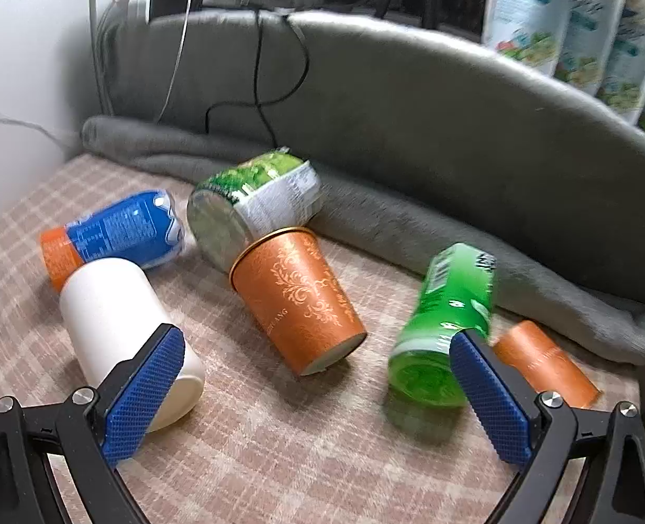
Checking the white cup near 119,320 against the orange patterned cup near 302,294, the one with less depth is the white cup.
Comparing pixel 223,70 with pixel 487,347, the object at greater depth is pixel 223,70.
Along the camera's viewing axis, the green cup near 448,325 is 18 cm out.
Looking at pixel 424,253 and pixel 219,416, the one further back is pixel 424,253.
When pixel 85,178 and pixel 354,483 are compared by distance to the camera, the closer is pixel 354,483.
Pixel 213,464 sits 16 cm from the camera.
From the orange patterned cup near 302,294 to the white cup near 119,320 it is 11 cm.
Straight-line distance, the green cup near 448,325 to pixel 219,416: 15 cm.
